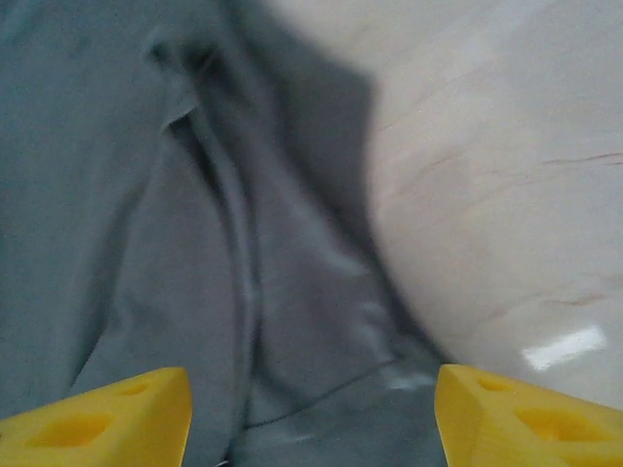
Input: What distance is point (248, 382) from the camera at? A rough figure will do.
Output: Point (248, 382) lies at roughly 194 mm from the camera.
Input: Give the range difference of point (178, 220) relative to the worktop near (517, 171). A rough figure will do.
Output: Compared with the worktop near (517, 171), point (178, 220) is farther from the lens by 42 mm.
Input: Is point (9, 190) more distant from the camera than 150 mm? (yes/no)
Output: yes
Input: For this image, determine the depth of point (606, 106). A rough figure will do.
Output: From the viewpoint of this photo, point (606, 106) is 151 mm away.
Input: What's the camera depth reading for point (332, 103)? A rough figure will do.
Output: From the lens, point (332, 103) is about 176 mm away.
